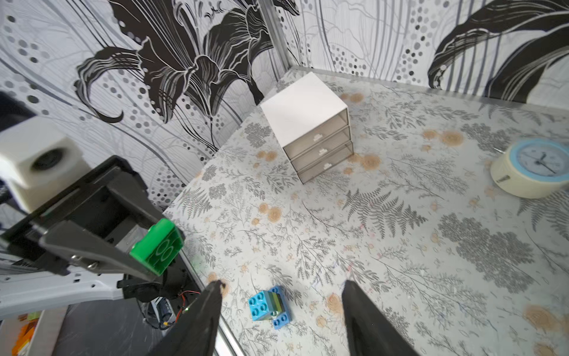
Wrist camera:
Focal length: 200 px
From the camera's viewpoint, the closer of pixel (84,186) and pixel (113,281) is pixel (84,186).
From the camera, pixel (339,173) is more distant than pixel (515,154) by 6.6 inches.
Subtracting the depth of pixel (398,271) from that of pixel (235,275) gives 4.4 inches.
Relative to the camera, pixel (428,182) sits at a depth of 16.3 inches.
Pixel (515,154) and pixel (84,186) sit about 23.5 inches from each other.
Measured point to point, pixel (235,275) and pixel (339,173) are 13.4 inches apart.
